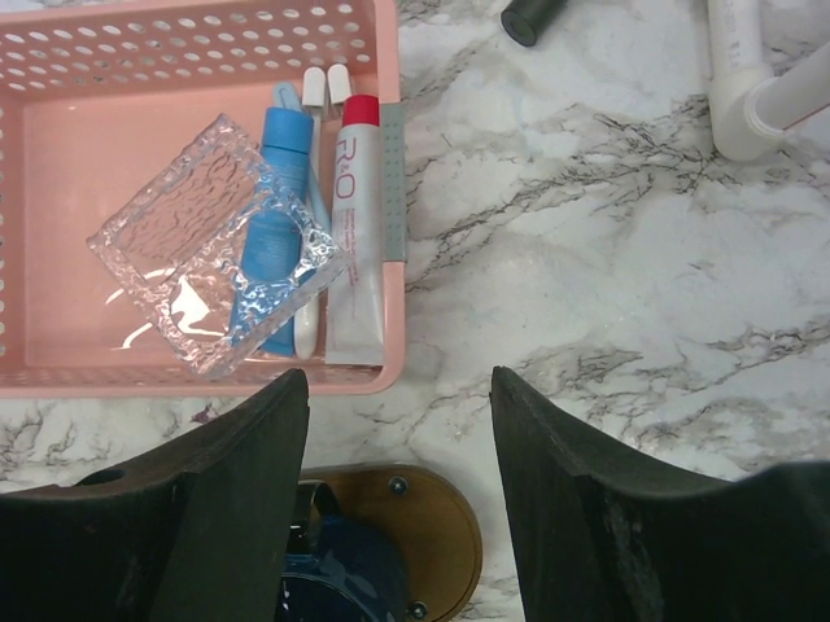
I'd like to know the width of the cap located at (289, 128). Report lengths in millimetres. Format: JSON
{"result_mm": 26}
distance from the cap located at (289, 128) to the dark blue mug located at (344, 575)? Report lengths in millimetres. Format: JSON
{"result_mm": 240}
